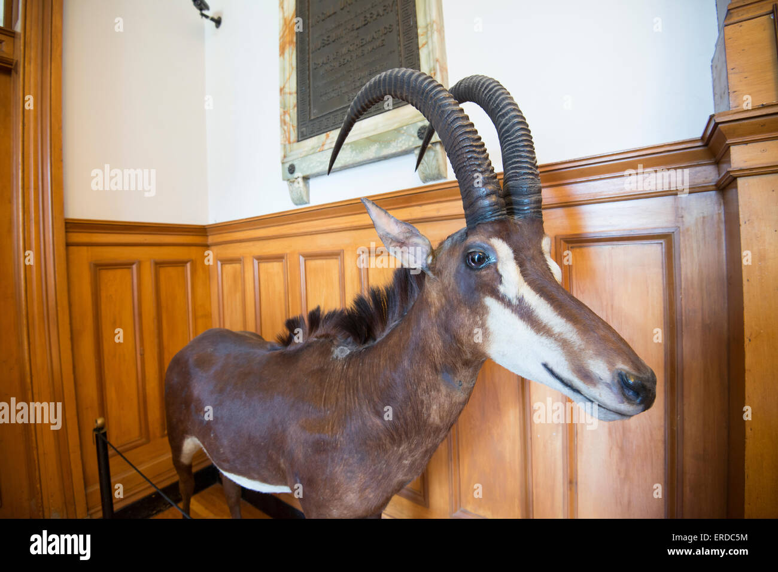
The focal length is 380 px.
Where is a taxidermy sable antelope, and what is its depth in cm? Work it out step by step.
Location: (402, 336)
Opposite edges: (184, 507), (542, 228)
Span in the image = √((542 − 184)² + (507 − 228)²) = 454 px
Actual span ≈ 115.0 cm
Depth = focal length × actual span ÷ span in the image = 380 × 115.0 ÷ 454 = 96.3 cm
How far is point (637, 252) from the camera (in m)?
1.168
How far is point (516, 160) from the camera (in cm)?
90.0
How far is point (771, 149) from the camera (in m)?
0.880
